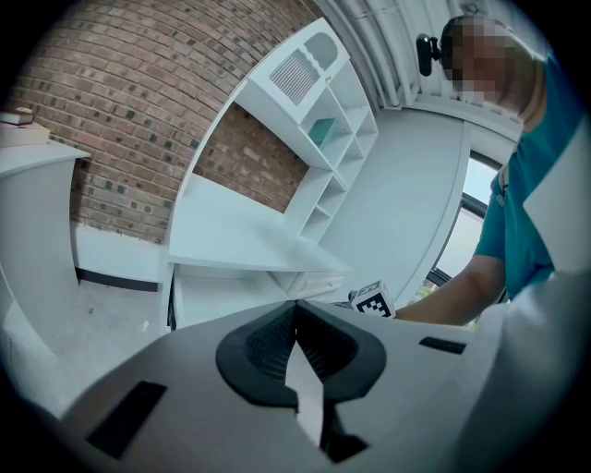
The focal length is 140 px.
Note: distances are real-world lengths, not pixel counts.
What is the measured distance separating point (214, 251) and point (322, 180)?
0.84m

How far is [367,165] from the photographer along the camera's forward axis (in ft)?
4.34

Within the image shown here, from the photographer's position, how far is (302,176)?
3.623ft

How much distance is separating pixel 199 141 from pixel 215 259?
27.86 inches

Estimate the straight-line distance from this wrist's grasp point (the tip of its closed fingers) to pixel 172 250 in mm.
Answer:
231

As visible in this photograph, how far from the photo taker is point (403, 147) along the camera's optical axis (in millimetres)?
1106

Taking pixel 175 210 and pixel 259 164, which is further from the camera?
pixel 259 164

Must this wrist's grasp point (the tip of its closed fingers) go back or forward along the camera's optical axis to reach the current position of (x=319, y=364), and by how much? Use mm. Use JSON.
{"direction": "back", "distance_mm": 36}

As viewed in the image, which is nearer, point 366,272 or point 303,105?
point 303,105

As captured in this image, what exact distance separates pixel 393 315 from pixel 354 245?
1122mm

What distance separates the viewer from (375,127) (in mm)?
917

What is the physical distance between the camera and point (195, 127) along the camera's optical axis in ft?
1.69

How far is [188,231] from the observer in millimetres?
277

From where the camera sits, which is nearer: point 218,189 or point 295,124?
point 295,124

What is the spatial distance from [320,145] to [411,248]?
1060 mm

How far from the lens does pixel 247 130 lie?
26.85 inches

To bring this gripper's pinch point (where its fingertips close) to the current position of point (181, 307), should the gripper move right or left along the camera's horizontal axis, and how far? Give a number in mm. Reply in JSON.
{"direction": "left", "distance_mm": 243}

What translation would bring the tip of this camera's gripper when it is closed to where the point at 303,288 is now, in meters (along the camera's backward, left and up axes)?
(-0.439, -0.031, -0.165)

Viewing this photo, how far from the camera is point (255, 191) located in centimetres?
92.1

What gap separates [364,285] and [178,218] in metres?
1.33

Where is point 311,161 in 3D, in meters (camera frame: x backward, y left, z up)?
(-0.891, -0.122, 0.511)

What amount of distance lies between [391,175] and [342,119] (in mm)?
800

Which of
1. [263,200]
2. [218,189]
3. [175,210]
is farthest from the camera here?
[263,200]

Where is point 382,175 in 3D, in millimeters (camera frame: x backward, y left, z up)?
(-1208, -896, 609)

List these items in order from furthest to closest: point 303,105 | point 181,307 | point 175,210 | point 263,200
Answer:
point 263,200
point 303,105
point 175,210
point 181,307

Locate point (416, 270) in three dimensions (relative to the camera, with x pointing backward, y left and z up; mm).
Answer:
(-901, -986, -283)

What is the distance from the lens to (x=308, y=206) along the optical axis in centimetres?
93.2
